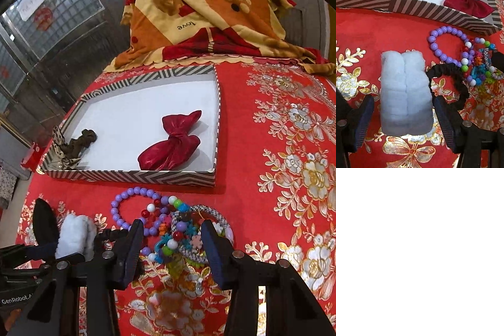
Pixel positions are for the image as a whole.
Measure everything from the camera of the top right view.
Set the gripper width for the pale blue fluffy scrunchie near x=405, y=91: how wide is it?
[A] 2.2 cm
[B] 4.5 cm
B
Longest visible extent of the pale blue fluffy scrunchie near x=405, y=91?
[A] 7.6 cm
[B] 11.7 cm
A
